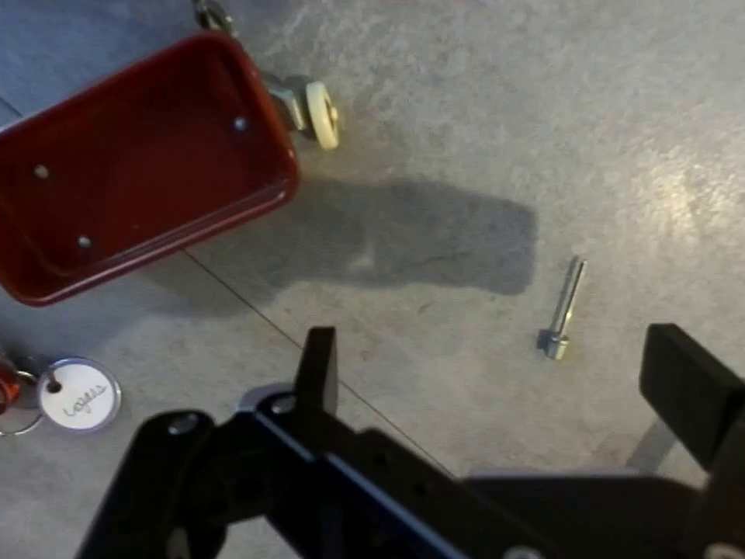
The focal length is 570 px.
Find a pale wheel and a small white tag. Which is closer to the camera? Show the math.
Pale wheel: at (321, 107), depth ≈ 17.4 cm
Small white tag: at (80, 408), depth ≈ 23.2 cm
Compare the depths: 17.4 < 23.2
Closer to the camera: pale wheel
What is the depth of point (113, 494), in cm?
9.0
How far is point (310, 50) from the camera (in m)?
0.188
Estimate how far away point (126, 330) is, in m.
0.225
